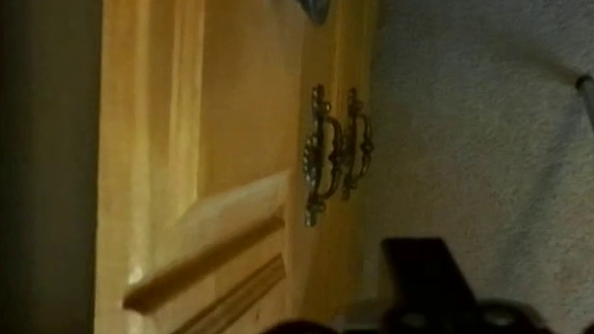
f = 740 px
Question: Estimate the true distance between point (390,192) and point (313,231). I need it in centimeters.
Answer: ~33.0 centimeters

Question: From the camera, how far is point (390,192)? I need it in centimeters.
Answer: I'd say 87.5 centimeters.

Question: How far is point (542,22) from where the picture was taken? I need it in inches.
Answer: The camera is 32.4 inches from point (542,22).

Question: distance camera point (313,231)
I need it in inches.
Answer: 22.0 inches from the camera.

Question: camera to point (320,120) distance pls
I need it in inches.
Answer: The depth is 21.3 inches.

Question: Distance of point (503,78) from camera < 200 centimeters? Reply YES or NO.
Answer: YES.

